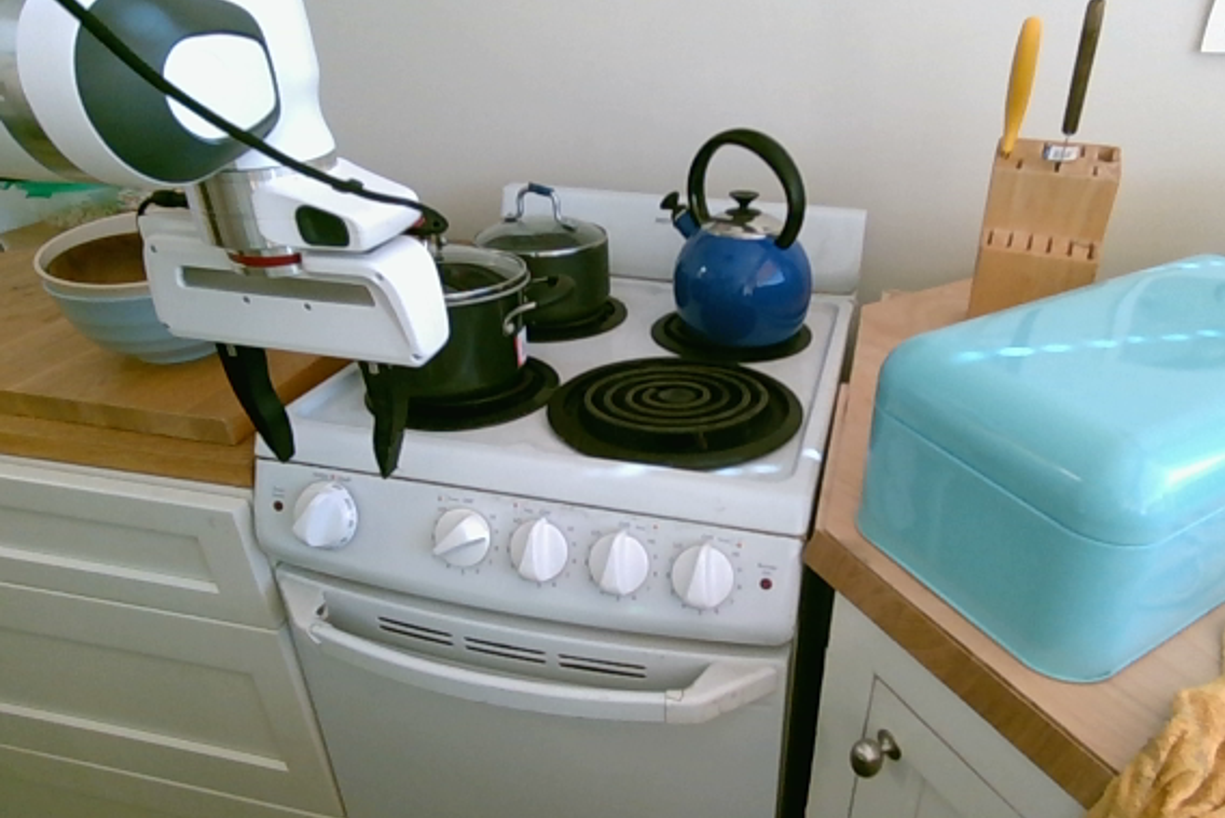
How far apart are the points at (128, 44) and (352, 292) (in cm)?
18.1
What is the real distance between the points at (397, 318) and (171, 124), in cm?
16.1
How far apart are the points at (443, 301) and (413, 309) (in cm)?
3.5
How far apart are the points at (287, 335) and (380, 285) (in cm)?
8.9
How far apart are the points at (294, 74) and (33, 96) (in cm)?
13.3
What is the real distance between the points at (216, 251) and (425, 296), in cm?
13.5
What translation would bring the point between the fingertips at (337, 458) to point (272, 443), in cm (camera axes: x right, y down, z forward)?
-4.4, -1.1, -0.7
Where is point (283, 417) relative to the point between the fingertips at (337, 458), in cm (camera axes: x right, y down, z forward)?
-3.8, -3.0, -0.2
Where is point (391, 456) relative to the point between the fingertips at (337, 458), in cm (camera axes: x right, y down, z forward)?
4.6, -0.2, -2.0
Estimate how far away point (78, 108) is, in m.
0.37
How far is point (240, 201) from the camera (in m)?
0.48
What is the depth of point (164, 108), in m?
0.38
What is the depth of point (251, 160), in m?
0.47
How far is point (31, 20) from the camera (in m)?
0.36
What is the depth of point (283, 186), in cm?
48.3
